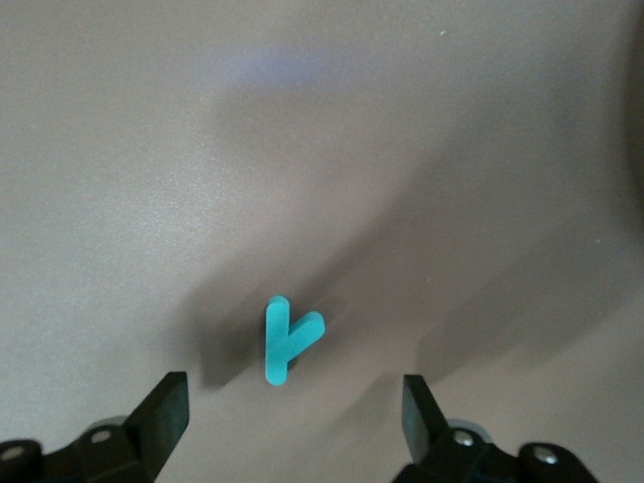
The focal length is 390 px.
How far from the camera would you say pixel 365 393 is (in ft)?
0.543

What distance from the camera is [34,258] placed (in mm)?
149

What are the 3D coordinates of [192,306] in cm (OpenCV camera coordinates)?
(-5.3, 2.5, 15.5)

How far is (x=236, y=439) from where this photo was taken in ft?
0.559

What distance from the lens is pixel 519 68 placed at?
136 mm

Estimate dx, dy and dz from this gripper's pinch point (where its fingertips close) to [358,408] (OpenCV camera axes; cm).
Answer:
(2.6, 1.1, 0.3)

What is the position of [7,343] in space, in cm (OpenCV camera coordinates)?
(-13.0, 4.1, 15.8)

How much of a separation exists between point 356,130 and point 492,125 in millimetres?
49

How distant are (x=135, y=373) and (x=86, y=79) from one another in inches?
4.53

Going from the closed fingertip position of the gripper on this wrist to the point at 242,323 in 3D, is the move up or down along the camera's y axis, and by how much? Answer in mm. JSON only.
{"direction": "up", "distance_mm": 27}

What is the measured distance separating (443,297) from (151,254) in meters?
0.116

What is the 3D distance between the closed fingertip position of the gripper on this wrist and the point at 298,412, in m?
0.014

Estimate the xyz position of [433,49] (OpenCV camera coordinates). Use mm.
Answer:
(38, -67, 134)

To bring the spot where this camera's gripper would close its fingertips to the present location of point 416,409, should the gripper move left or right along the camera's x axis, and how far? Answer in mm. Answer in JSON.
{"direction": "right", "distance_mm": 41}

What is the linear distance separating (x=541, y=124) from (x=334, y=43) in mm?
80

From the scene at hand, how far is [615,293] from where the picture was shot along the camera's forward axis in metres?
0.156

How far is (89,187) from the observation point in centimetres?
14.3

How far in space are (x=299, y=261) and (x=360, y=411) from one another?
7.2 centimetres

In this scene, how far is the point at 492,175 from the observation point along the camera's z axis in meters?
0.145

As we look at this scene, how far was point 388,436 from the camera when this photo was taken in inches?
6.73

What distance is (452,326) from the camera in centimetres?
15.9

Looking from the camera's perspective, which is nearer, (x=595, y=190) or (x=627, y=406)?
(x=595, y=190)

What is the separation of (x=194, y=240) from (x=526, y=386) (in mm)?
151
